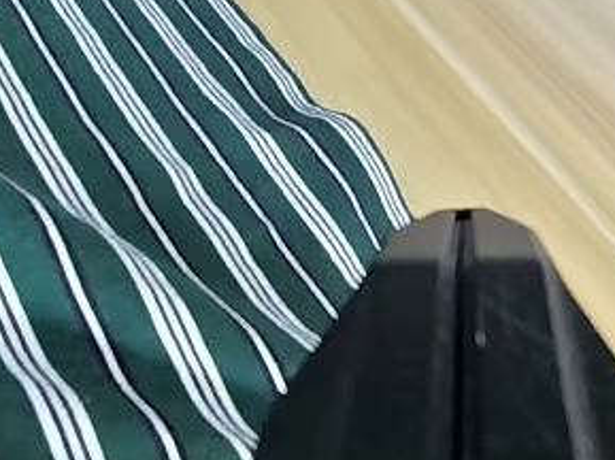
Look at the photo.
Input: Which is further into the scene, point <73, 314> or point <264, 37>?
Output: Point <264, 37>
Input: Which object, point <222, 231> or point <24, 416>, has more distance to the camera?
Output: Point <222, 231>
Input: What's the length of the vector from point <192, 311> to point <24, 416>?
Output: 47 mm
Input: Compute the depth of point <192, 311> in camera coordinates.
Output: 198 mm
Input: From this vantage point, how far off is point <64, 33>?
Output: 268 mm
